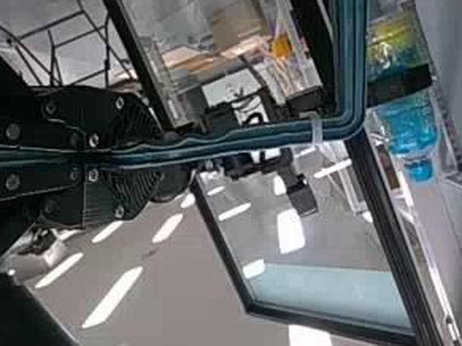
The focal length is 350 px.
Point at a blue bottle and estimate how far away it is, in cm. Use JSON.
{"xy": [404, 115], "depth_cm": 40.4}
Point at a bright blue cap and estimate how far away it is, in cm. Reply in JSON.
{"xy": [419, 169], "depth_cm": 43.5}
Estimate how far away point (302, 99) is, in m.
0.41
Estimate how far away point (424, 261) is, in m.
0.59
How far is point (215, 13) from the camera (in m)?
0.73
